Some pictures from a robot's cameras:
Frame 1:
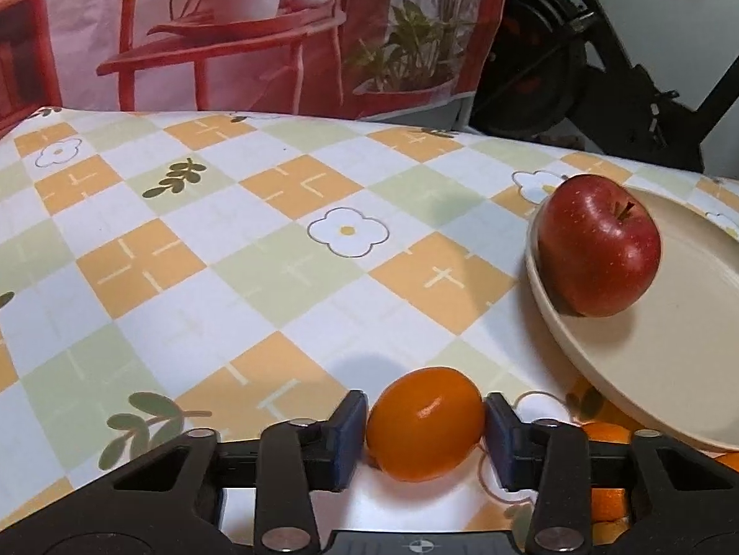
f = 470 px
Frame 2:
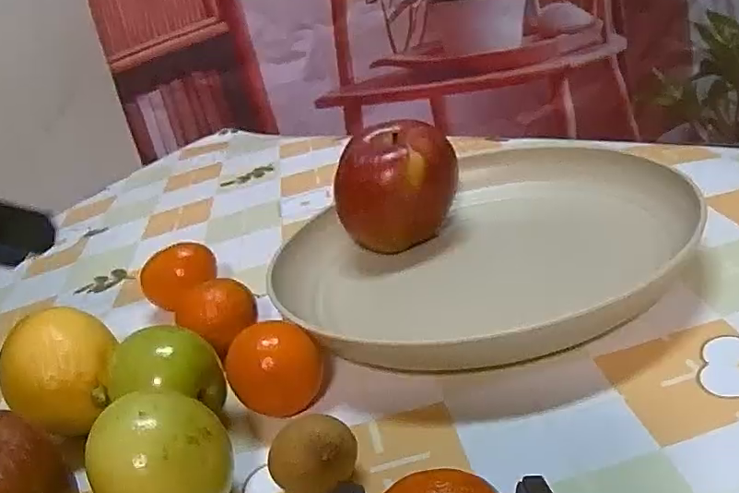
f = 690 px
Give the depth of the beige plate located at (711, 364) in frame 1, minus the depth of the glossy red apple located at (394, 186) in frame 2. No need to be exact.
-0.10 metres.
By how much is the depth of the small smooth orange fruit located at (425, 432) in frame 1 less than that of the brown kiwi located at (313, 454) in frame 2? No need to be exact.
0.07 metres.
